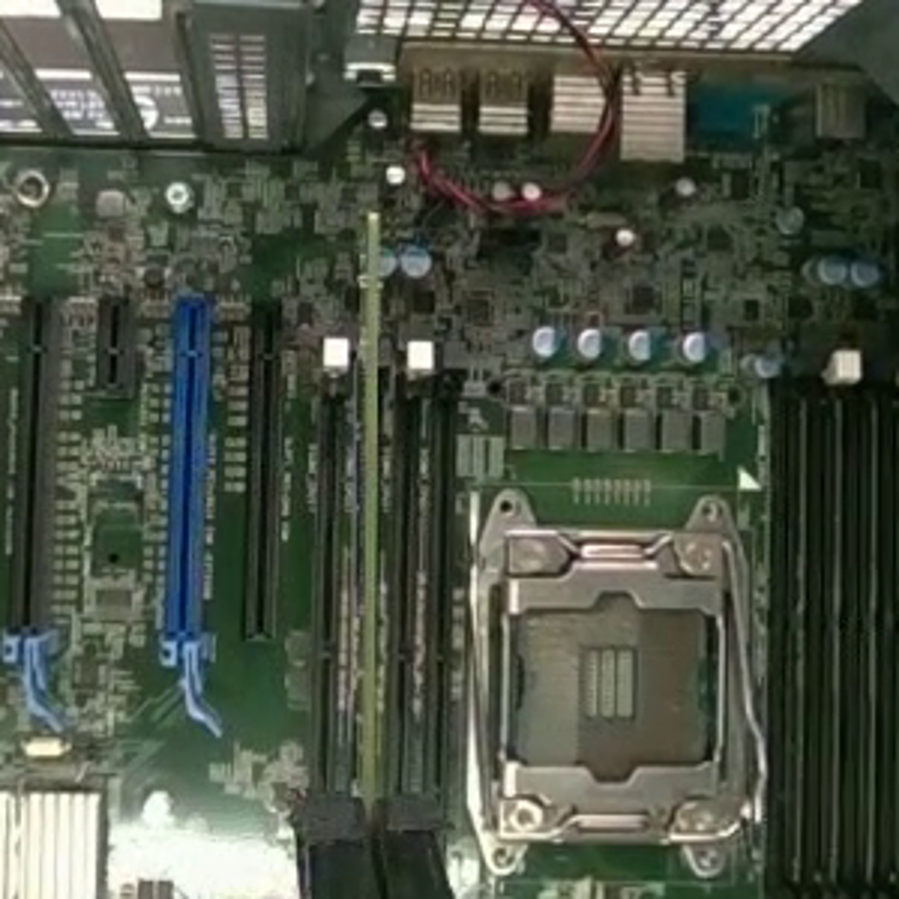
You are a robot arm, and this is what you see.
Query: Give your best guess for how wide the CPU socket is.
(A) 5.4 cm
(B) 7.7 cm
Result: (B)
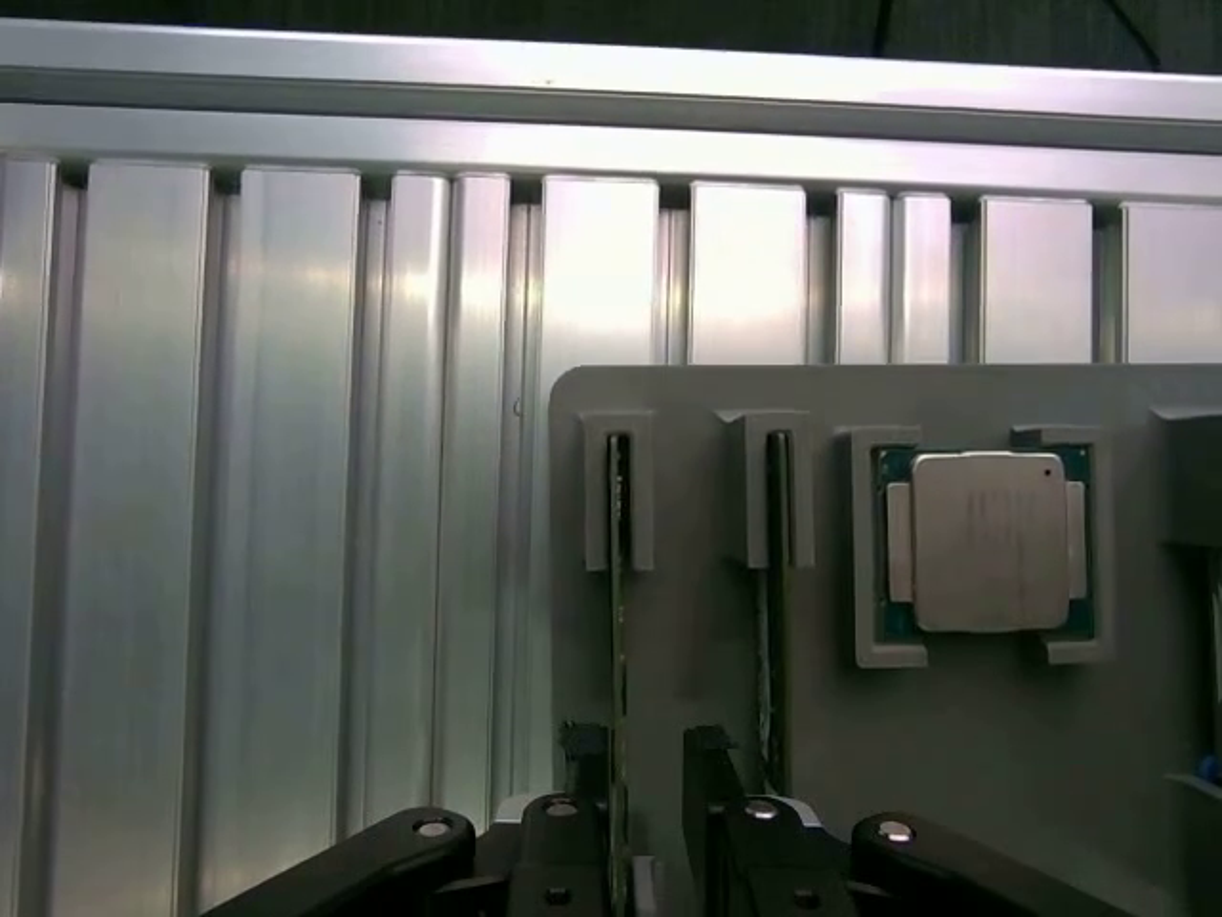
Query: Give your best guess for how wide the square silver processor chip is.
(A) 8.2 cm
(B) 0.8 cm
(C) 1.8 cm
(D) 3.8 cm
Result: (D)
